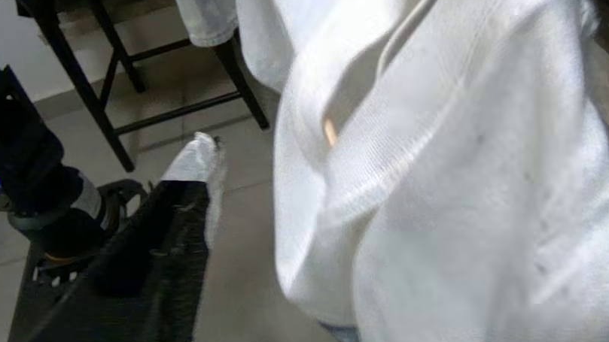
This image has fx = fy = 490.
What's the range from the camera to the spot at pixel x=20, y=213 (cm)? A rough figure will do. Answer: 57 centimetres.
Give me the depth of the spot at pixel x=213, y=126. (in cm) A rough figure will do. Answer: 139 centimetres.
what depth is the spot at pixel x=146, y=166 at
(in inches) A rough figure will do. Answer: 53 inches.
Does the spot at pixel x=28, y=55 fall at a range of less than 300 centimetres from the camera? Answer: Yes.
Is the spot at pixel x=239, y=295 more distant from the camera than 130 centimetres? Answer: No.
